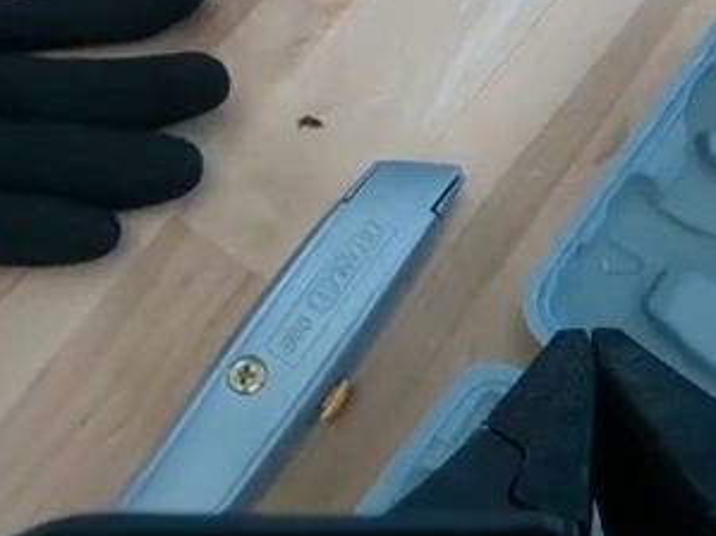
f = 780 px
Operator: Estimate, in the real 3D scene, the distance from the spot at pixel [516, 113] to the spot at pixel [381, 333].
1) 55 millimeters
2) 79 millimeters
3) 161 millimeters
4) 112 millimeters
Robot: 2)
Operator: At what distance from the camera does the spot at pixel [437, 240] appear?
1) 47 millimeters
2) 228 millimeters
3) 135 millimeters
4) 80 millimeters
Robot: 2)
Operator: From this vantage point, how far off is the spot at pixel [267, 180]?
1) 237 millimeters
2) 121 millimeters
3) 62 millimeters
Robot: 1)
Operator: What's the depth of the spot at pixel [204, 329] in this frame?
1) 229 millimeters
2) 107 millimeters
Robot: 1)
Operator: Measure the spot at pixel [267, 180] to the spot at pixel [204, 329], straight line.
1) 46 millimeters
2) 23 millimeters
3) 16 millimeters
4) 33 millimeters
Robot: 1)
